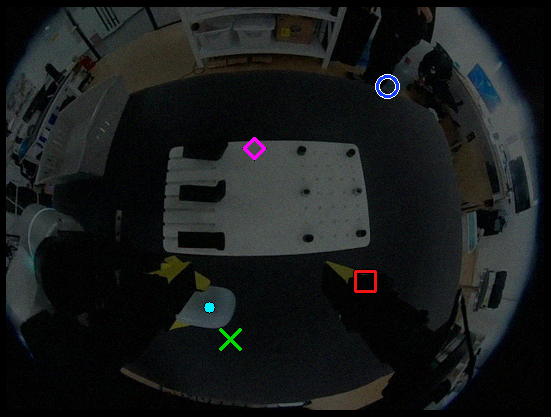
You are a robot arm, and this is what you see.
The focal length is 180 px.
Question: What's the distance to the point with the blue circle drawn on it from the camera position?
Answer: 44.0 inches

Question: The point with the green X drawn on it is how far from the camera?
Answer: 7.9 inches

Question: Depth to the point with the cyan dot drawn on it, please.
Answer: 4.2 inches

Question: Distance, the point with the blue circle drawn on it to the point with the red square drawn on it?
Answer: 75.9 inches

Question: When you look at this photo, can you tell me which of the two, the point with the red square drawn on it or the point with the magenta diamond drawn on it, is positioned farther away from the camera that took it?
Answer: the point with the magenta diamond drawn on it

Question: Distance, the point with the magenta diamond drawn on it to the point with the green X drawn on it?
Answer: 11.2 inches

